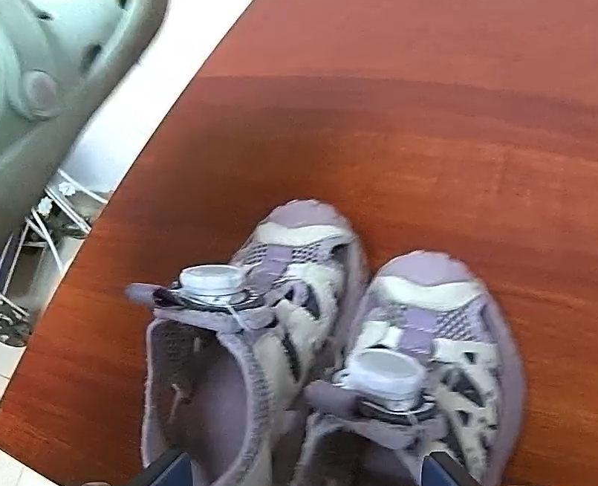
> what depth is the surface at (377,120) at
About 0.385 m from the camera.
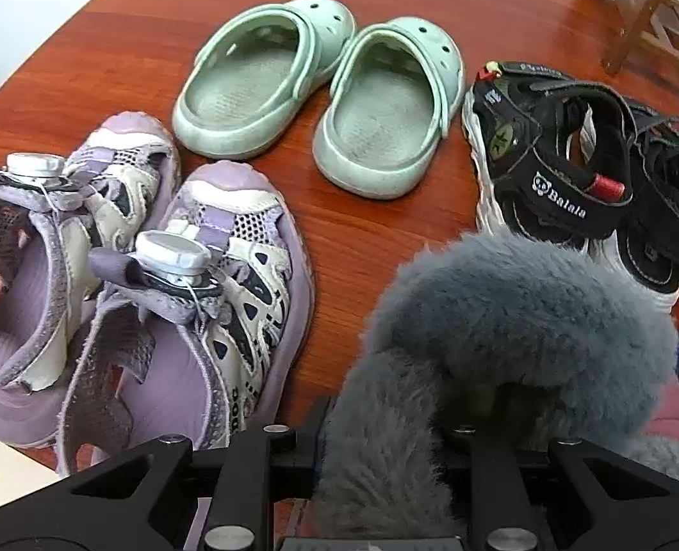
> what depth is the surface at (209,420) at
About 0.155 m from the camera.
